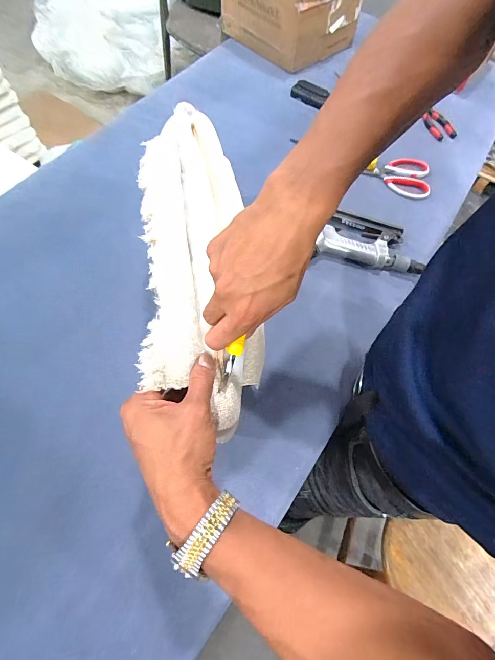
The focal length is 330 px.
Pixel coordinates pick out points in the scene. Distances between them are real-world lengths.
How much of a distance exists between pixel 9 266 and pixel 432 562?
3.226ft

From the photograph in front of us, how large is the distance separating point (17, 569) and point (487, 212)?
0.60 meters

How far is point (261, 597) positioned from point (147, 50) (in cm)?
240.7

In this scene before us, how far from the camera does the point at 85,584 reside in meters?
0.39

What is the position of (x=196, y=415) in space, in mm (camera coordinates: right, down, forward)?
(-40, 67, 261)

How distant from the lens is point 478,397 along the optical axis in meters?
0.27

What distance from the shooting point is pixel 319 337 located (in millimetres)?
542

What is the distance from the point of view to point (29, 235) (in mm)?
602

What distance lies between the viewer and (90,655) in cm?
36.6

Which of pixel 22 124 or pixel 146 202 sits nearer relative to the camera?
pixel 146 202

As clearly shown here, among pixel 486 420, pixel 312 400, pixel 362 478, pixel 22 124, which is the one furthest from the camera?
pixel 22 124

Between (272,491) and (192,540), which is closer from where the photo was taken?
(192,540)

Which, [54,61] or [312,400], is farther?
[54,61]

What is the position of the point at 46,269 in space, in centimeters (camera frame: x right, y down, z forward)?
(-34.9, -10.4, 57.5)

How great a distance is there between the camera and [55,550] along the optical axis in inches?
15.72

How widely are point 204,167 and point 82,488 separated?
45.9 centimetres

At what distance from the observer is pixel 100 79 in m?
1.86

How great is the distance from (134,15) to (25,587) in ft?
8.31

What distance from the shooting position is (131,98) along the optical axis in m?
2.02

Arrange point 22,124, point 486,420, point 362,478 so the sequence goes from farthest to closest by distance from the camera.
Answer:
point 22,124 → point 362,478 → point 486,420

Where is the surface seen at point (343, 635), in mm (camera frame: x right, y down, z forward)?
(55, 175, 190)

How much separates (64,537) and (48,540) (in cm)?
1.9

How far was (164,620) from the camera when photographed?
1.272ft
